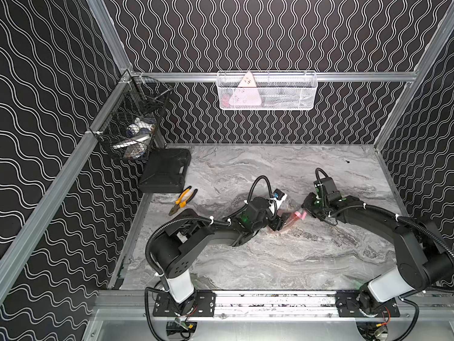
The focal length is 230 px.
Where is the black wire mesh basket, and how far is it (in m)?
(128, 131), 0.859 m
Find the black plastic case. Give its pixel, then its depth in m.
(165, 169), 1.058 m
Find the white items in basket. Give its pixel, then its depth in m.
(139, 131), 0.881 m
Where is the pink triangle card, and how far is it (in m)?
(245, 93), 0.916 m
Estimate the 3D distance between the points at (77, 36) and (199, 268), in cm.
84.9
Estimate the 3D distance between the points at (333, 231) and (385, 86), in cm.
67.9
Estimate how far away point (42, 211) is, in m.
0.542
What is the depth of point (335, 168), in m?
1.137
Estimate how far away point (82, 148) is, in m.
0.673
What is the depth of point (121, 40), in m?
0.857
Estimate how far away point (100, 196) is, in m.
0.795
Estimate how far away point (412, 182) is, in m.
0.981
